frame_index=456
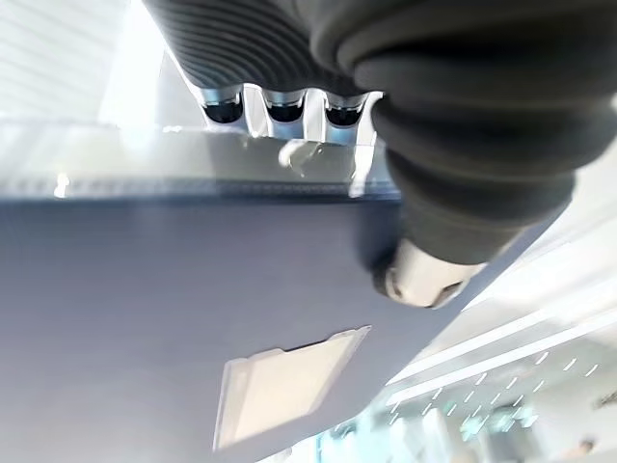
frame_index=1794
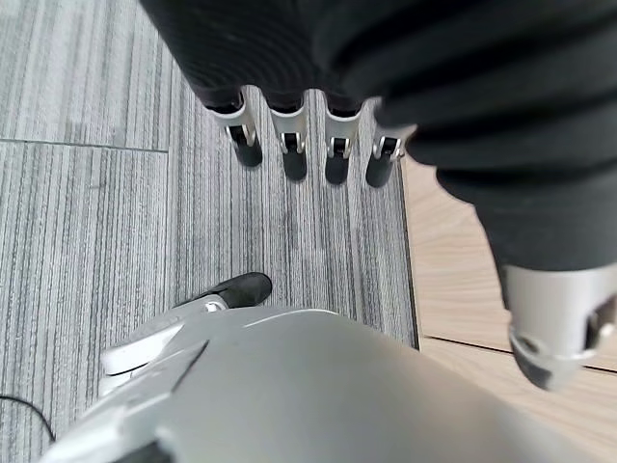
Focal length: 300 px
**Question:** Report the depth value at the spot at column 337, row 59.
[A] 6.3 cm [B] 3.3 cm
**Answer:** A

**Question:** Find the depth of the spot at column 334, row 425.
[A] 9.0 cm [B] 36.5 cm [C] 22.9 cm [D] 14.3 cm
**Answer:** A

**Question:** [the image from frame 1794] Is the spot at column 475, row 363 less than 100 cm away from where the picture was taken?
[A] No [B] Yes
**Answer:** B

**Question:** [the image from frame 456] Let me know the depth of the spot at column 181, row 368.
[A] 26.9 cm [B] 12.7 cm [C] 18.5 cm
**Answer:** B

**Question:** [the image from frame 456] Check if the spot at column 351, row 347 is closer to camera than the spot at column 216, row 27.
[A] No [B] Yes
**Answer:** A

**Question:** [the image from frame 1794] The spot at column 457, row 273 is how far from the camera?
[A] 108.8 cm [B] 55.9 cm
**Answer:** B

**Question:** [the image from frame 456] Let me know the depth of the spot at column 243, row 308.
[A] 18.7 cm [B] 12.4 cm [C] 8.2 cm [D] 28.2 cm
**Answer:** B

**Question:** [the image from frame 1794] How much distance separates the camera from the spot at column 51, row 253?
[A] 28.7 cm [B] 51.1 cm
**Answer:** B

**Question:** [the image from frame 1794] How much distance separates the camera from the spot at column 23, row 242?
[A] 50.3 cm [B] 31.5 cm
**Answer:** A

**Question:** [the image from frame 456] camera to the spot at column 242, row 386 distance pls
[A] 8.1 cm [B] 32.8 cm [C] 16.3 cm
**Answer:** C

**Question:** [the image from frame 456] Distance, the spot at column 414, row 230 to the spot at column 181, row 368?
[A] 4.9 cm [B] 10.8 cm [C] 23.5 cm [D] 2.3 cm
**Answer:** B

